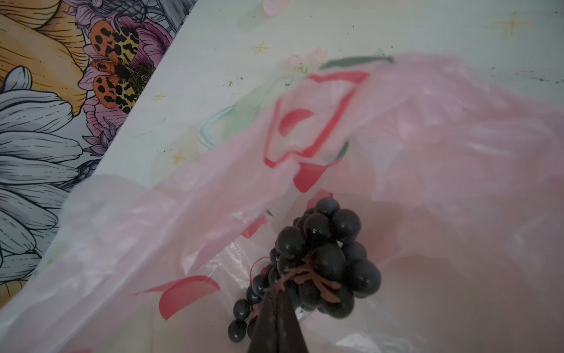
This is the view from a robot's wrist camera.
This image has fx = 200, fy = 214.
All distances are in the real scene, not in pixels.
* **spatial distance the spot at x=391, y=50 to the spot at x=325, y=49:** 9 centimetres
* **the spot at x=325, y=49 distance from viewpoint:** 30 centimetres
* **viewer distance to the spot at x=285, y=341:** 6 centimetres
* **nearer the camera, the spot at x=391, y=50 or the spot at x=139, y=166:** the spot at x=391, y=50
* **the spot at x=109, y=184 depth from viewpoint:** 32 centimetres
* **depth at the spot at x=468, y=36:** 25 centimetres
